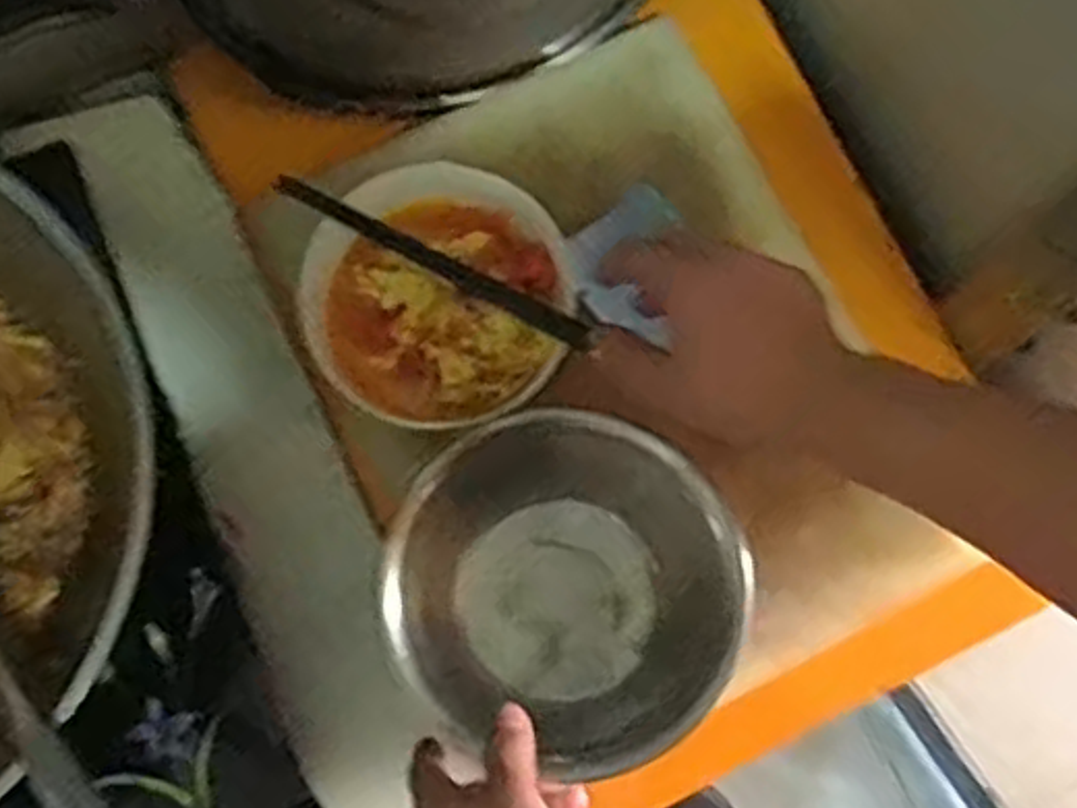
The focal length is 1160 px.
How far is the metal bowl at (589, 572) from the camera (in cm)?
63.7
